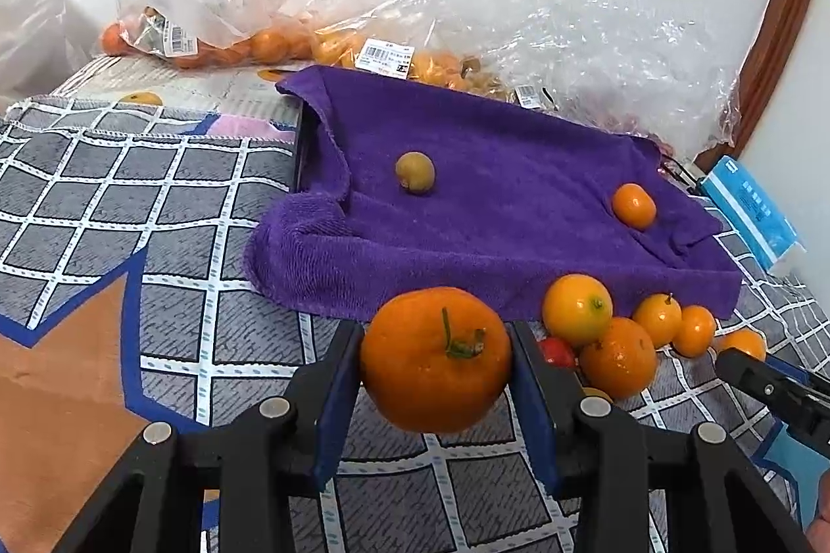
What's the straight distance from the towel at (506,192) over to the mandarin at (437,358) in meters? Just the number. Answer: 0.212
0.022 metres wide hole, the mandarin at (437,358) pass or not Answer: no
Which is more close to camera, the mandarin at (437,358) or the towel at (506,192)? Answer: mandarin
